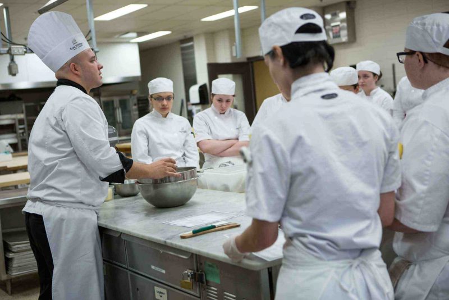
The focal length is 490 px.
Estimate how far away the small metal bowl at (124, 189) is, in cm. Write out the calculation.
Edges: (113, 188), (138, 188)
Actual size: about 15.2 cm
Apparent size = 138 - 113 = 25 px
Distance from the camera = focal length * actual size / apparent size = 490 * 15.2 / 25 = 297.9 cm
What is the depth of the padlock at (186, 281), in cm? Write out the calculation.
Edges: (188, 269), (186, 289)
Actual size: about 7.7 cm
Apparent size = sqrt((188 - 186)^2 + (289 - 269)^2) = 20 px
Distance from the camera = focal length * actual size / apparent size = 490 * 7.7 / 20 = 188.7 cm
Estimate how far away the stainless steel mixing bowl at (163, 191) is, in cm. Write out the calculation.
Edges: (139, 192), (197, 187)
Actual size: about 29.6 cm
Apparent size = sqrt((197 - 139)^2 + (192 - 187)^2) = 58 px
Distance from the camera = focal length * actual size / apparent size = 490 * 29.6 / 58 = 250.1 cm
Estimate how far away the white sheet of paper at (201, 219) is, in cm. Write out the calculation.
Edges: (164, 223), (238, 215)
Actual size: about 33.3 cm
Apparent size = sqrt((238 - 164)^2 + (223 - 215)^2) = 74 px
Distance from the camera = focal length * actual size / apparent size = 490 * 33.3 / 74 = 220.5 cm
